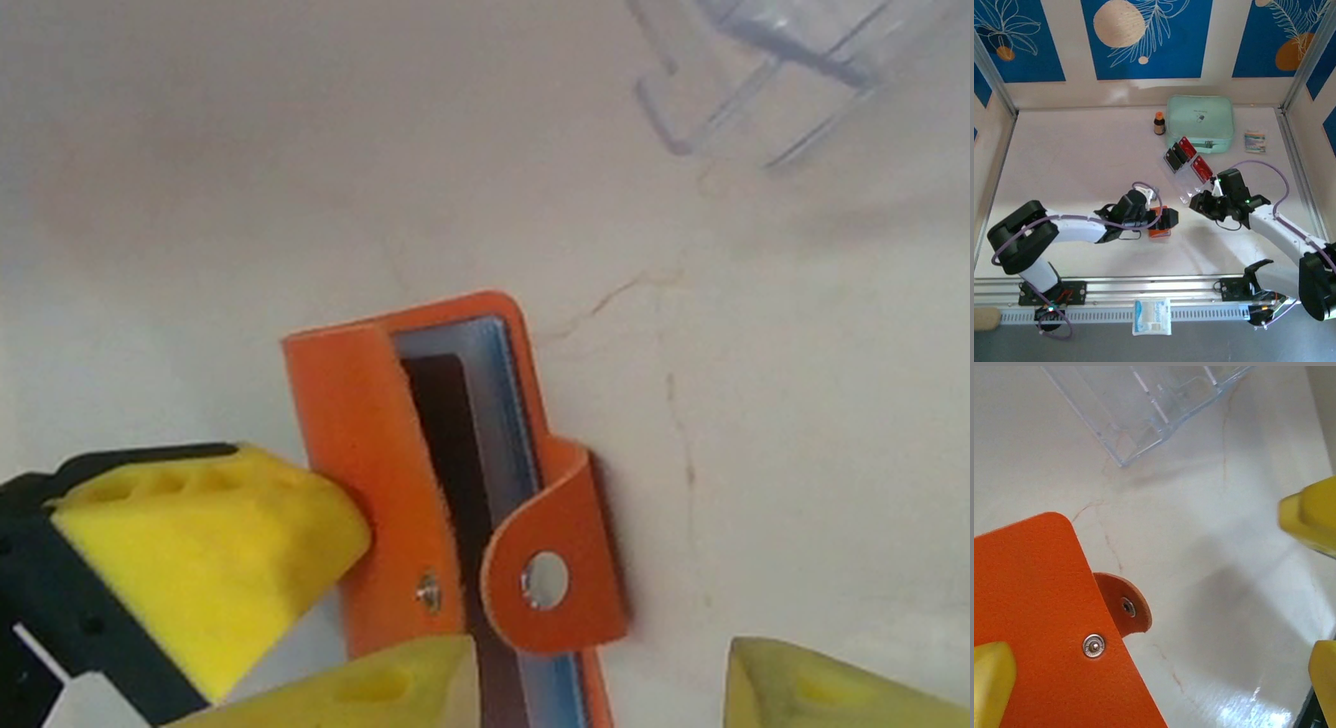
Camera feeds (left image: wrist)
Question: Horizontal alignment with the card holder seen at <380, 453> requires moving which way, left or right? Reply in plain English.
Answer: The card holder seen at <380, 453> lies to the gripper's left.

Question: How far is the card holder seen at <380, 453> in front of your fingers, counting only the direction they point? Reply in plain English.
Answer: In the pointing direction, the distance still to close between the jaws and the card holder seen at <380, 453> is 10.9 centimetres.

